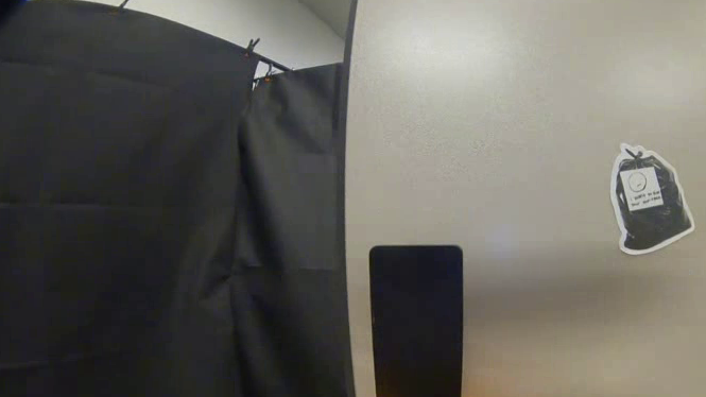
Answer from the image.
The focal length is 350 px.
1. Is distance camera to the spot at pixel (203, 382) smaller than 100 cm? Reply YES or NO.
YES
